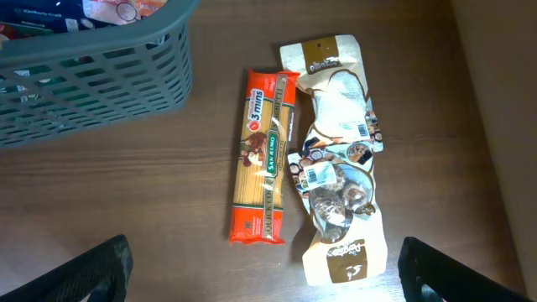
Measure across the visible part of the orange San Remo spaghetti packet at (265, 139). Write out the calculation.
Real span: about 28.1 cm
Endpoints: (256, 242), (271, 74)
Apparent span = sqrt((271 - 256)^2 + (242 - 74)^2) = 169 px
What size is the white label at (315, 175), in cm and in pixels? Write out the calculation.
Real span: about 4.8 cm
Endpoints: (306, 178), (334, 171)
Apparent span = sqrt((334 - 306)^2 + (178 - 171)^2) = 29 px
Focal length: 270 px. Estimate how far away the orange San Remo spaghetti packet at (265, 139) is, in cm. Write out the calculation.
Depth = focal length * real span / apparent span = 270 * 28.1 / 169 = 44.9 cm
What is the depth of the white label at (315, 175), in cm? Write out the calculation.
Depth = focal length * real span / apparent span = 270 * 4.8 / 29 = 44.7 cm
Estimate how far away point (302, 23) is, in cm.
54.8
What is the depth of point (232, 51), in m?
0.517
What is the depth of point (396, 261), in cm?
47.7
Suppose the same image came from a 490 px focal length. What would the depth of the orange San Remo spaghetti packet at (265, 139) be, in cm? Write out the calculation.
Depth = focal length * real span / apparent span = 490 * 28.1 / 169 = 81.5 cm
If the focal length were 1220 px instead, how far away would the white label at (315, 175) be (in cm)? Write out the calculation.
Depth = focal length * real span / apparent span = 1220 * 4.8 / 29 = 201.9 cm
